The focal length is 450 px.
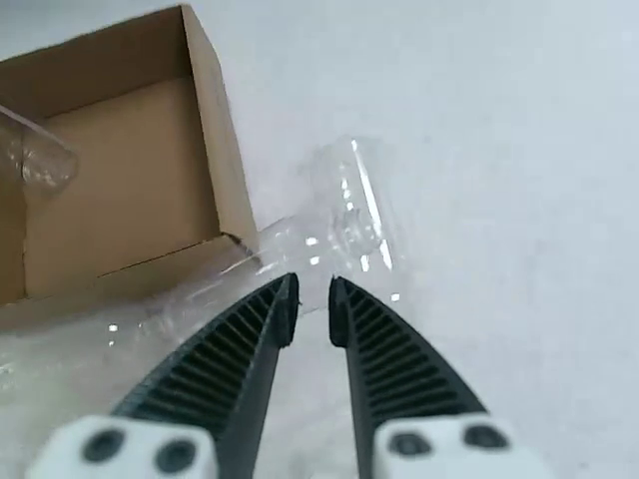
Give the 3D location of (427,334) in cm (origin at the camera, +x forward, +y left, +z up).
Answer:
(23.9, -5.3, -5.0)

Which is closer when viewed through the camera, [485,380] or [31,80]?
[485,380]

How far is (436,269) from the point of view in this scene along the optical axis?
0.827 ft

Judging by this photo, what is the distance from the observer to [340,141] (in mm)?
298

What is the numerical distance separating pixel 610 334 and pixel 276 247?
0.184m

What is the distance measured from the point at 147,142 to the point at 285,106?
0.108 m

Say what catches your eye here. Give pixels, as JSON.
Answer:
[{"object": "clear bottle", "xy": [354, 214]}, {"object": "cardboard box", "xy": [212, 149]}]

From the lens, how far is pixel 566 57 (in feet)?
0.981

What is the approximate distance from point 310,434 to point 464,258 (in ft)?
0.410

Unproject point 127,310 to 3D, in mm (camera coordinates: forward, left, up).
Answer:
(267, 119, -42)

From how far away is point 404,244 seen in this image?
0.260m

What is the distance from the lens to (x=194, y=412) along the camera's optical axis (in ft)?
0.282

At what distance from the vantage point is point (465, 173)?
0.274 meters

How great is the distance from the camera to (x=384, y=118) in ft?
0.985

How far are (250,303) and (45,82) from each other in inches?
11.86

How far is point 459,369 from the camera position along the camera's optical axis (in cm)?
23.0

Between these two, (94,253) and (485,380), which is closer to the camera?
(485,380)
